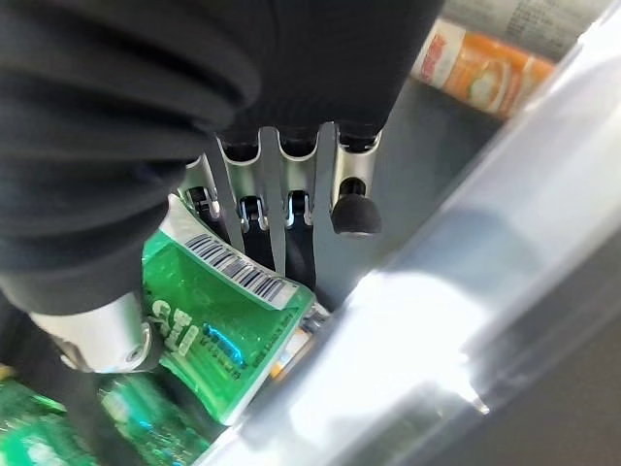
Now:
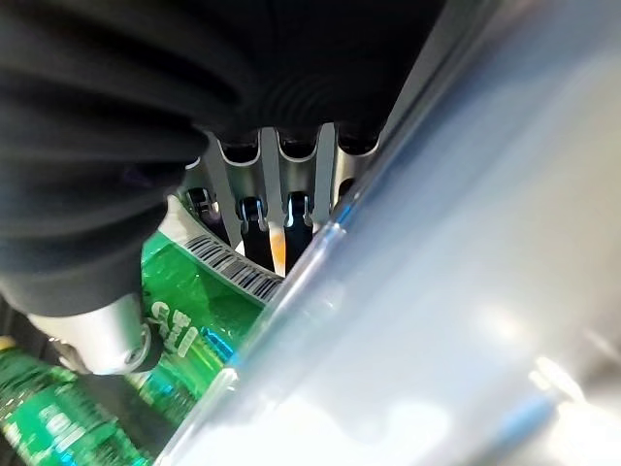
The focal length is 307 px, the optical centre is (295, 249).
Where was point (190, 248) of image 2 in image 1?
moved
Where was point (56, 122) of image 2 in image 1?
on the gripper
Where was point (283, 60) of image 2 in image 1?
on the gripper
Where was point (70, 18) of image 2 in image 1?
on the gripper
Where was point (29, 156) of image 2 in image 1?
on the gripper
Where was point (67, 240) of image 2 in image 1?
on the gripper
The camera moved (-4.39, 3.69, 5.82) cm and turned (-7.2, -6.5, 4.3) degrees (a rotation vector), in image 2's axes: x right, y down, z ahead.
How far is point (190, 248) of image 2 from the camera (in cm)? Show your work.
Same point in image 1: it moved, so can't triangulate
Depth ~ 11.1 cm
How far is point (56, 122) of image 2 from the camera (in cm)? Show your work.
Same point in image 1: it moves with the camera, so can't triangulate
Depth ~ 4.2 cm
